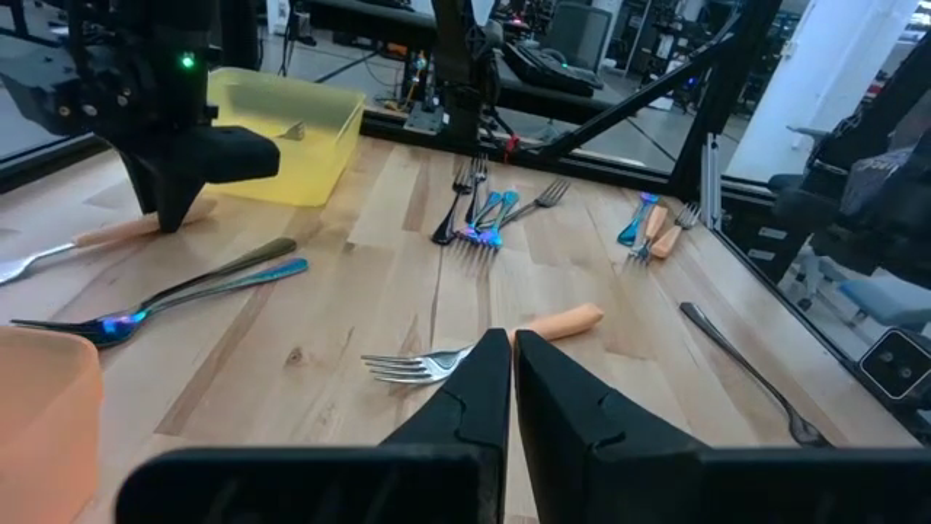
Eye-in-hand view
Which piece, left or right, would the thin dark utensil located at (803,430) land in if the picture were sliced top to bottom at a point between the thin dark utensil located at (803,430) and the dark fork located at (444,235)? right
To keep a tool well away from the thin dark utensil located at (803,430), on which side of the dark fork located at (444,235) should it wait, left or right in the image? left
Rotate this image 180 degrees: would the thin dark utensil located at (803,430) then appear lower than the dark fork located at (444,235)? no
